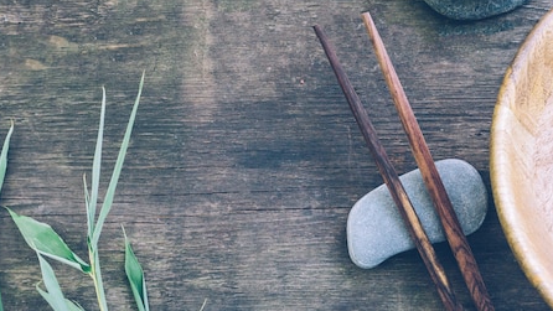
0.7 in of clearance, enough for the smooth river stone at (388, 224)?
No
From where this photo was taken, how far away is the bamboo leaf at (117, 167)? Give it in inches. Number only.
15.7
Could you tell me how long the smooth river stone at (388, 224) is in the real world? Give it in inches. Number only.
2.9
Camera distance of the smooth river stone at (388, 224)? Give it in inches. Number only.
16.6
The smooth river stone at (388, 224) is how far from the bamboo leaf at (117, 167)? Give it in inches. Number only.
5.4
